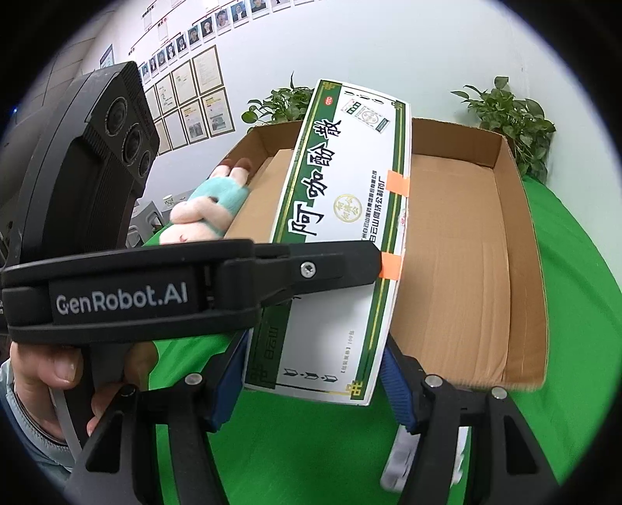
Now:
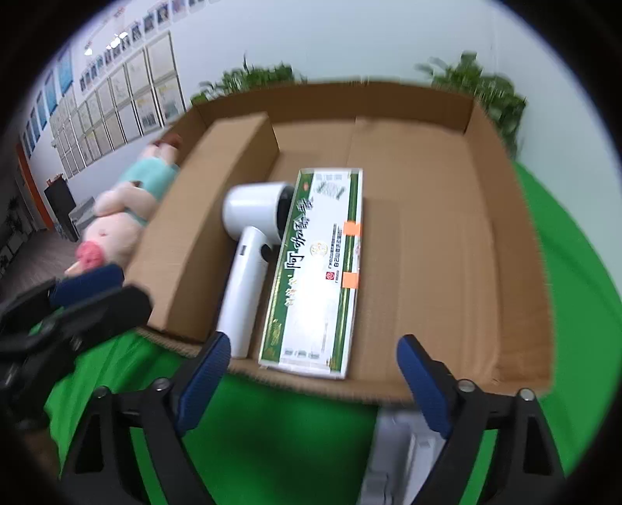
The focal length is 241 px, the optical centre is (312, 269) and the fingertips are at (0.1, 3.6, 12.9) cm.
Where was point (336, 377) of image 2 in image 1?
[357, 403]
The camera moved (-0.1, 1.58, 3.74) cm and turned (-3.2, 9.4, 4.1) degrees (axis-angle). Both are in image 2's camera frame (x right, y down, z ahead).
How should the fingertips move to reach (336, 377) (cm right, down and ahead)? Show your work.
Match in image 1: (357, 403)
Lens distortion: too large to triangulate
Estimated depth ≈ 14.3 cm
Right of the camera ≈ 1.5 cm
Down from the camera ≈ 6.9 cm
From the fingertips = (right, down, depth) − fingertips = (1.5, 6.9, 14.3) − (0.1, 3.6, 12.9) = (1.4, 3.3, 1.4) cm
Would the fingertips close on that exact spot? no
